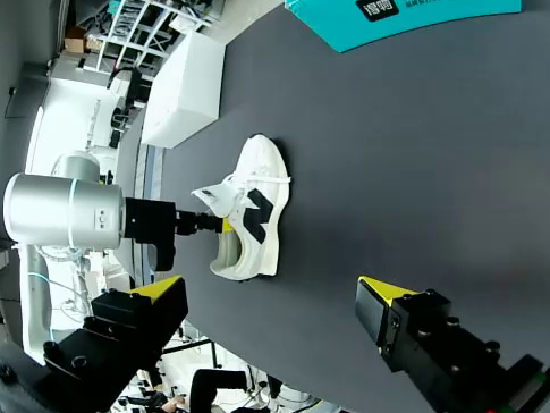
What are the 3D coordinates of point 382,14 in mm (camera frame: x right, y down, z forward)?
(173, -301, 255)

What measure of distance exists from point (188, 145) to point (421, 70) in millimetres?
755

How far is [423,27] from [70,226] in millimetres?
609

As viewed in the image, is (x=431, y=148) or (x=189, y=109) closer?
(x=431, y=148)

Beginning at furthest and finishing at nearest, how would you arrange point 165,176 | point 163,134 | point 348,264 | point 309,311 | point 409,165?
point 165,176 → point 163,134 → point 309,311 → point 348,264 → point 409,165

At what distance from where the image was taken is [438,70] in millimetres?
256

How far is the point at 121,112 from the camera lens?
282.3cm

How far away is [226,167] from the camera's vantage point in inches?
24.37

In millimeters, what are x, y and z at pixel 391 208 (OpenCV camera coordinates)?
(172, 4, 321)

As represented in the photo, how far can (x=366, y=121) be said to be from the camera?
350mm

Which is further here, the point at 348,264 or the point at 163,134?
the point at 163,134

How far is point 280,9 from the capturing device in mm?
507

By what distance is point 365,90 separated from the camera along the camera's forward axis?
1.146 ft

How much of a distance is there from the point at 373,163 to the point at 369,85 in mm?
138

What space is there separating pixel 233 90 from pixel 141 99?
3502mm

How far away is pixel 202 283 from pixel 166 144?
21.41 inches

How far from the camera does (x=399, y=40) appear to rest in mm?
294

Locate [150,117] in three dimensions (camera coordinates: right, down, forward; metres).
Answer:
(-0.479, -0.336, 0.777)

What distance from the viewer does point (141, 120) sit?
152.1 centimetres

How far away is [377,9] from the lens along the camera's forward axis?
9.76 inches

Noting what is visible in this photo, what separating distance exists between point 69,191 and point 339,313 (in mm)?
449

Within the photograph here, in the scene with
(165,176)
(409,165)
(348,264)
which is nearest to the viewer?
(409,165)

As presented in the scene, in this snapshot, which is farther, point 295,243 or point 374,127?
point 295,243
